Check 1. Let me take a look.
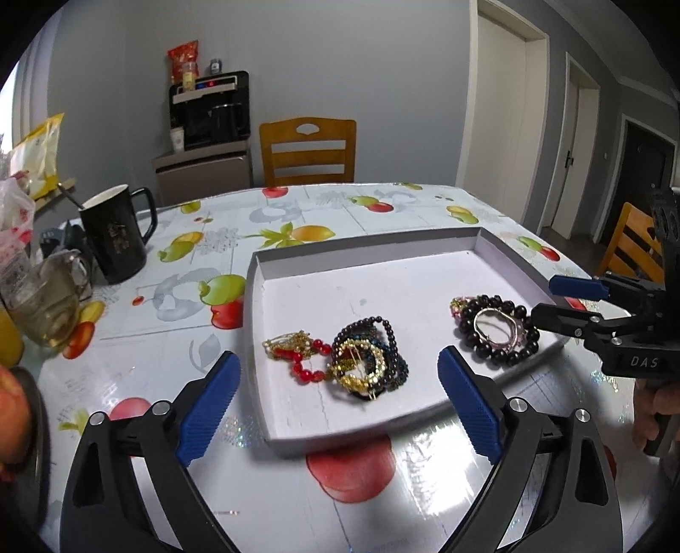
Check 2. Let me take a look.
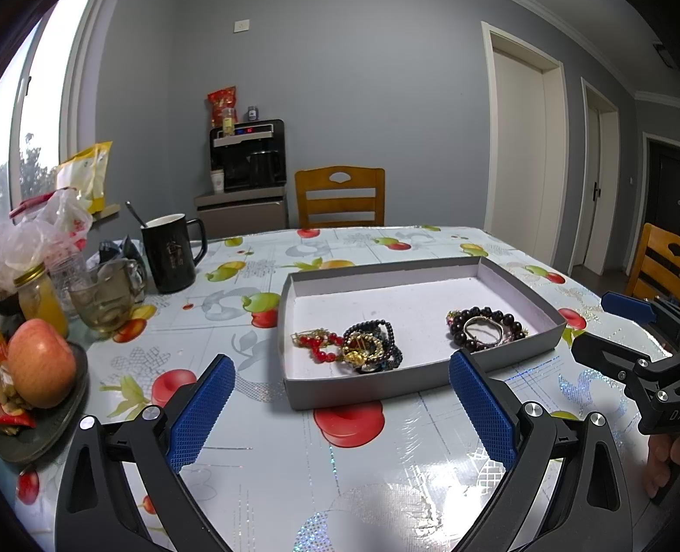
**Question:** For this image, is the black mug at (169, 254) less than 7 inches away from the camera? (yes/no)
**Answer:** no

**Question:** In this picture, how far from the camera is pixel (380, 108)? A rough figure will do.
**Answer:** 49 inches

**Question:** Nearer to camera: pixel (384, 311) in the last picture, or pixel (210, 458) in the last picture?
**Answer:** pixel (210, 458) in the last picture

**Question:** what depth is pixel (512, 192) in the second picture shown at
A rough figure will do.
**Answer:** 63 inches

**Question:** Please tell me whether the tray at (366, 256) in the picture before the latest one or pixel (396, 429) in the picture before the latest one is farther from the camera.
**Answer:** the tray at (366, 256) in the picture before the latest one

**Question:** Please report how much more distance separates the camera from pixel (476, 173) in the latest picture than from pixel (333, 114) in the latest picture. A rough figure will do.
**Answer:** 9 inches

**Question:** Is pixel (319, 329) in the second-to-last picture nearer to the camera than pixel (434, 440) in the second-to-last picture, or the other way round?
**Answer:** pixel (434, 440) in the second-to-last picture

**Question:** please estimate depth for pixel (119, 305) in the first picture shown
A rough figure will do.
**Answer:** 9 inches

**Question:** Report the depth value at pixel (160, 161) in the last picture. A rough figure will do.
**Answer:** 45 inches

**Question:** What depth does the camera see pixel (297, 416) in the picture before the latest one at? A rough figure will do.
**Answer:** 6 inches

